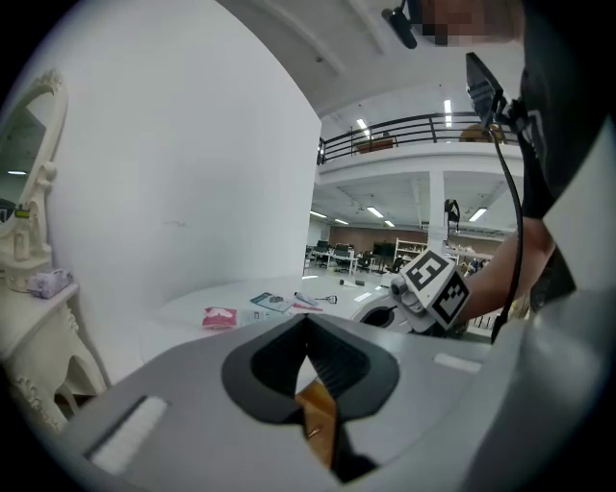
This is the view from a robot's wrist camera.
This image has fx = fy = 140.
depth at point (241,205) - 27 in.
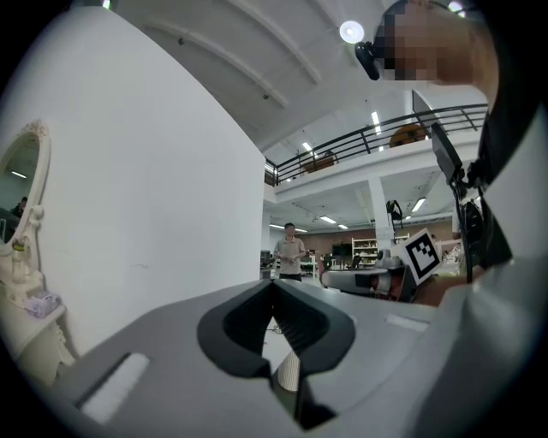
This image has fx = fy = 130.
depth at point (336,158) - 115 in.
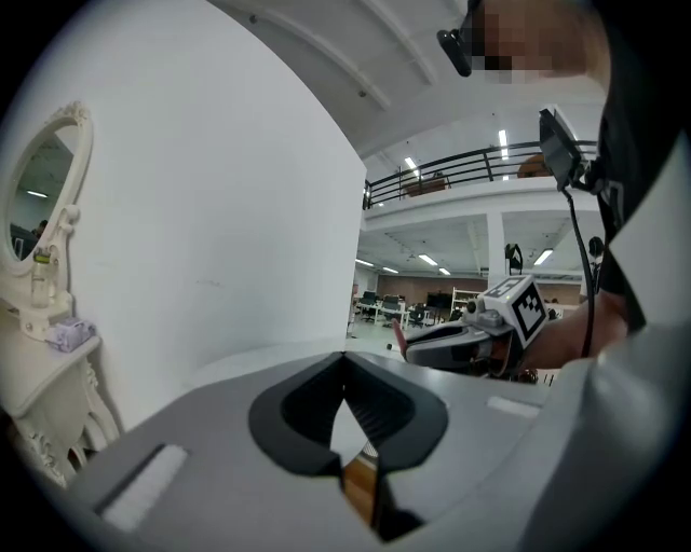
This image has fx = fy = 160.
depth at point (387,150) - 197 in.
